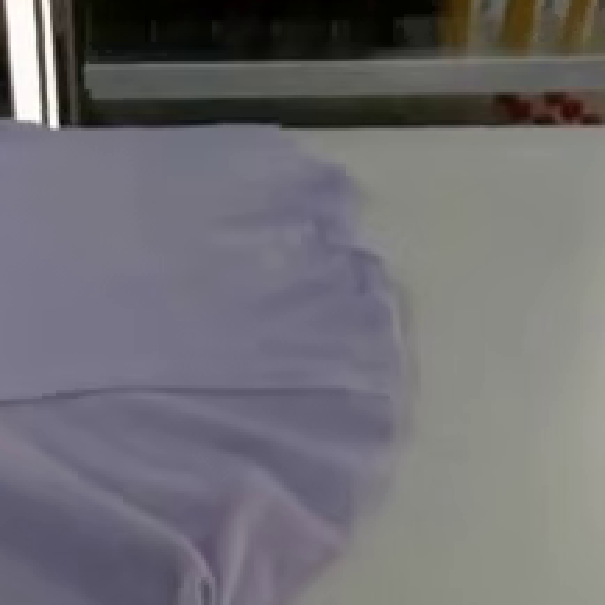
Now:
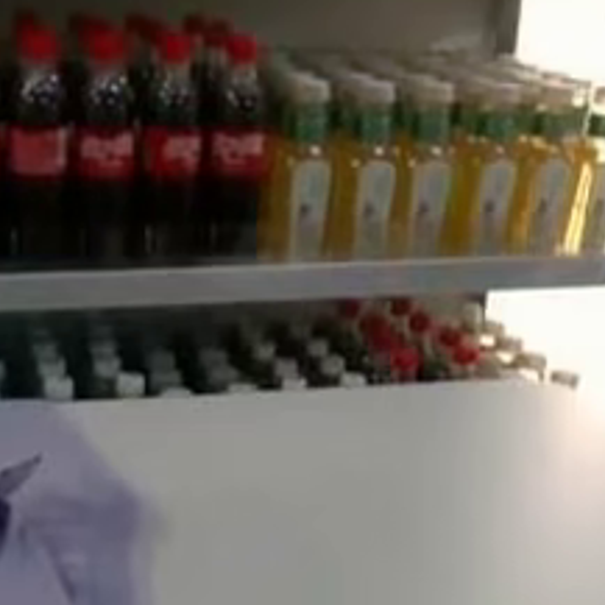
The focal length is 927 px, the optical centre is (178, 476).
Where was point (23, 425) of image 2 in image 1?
[249, 145]
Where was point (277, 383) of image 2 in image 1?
hidden
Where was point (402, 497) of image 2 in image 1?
[539, 189]
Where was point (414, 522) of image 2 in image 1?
[544, 202]
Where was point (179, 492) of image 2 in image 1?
[370, 180]
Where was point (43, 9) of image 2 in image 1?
out of view
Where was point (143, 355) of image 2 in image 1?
hidden
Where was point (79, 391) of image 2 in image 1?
hidden
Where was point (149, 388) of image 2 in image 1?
hidden
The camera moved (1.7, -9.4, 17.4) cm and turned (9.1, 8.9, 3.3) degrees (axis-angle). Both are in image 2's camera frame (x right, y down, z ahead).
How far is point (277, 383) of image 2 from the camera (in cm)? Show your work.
Match in image 1: hidden, so can't triangulate
Estimated depth: about 112.2 cm
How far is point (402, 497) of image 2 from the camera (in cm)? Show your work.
Match in image 1: (539, 189)
Lens distortion: small
Without the rotation = (539, 189) rotated by (-9.1, -8.9, -3.3) degrees = (360, 339)
Disparity in y = 339 - 497 = -158 px
Pixels from centre = 339 - 476 = -137 px
Depth = (focal length * move down - pixels from centre * move ahead) / disparity = (927 * (-9.4) - (-137) * 17.4) / (-158) = (-8713.8 - (-2383.8)) / (-158) = -6330 / (-158) = 40.1 cm
